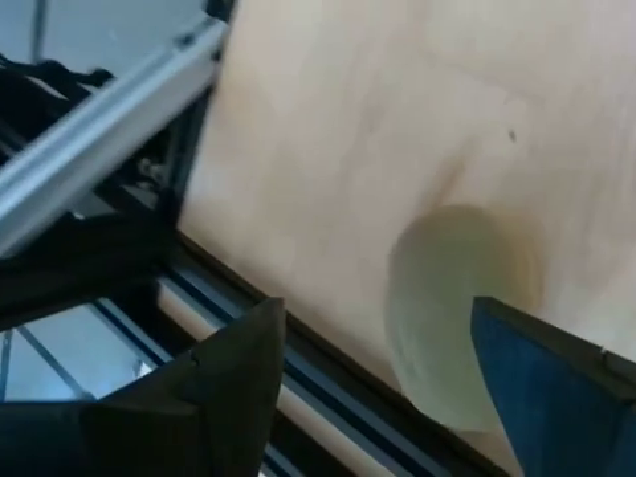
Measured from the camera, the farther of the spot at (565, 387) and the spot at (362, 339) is the spot at (362, 339).
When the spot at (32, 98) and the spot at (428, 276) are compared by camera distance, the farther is the spot at (32, 98).
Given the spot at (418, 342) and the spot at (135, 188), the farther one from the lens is the spot at (135, 188).
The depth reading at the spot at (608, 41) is 12.7 centimeters.
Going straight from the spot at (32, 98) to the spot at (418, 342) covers 31.7 centimeters.
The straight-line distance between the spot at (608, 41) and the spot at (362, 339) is 14.4 centimeters.
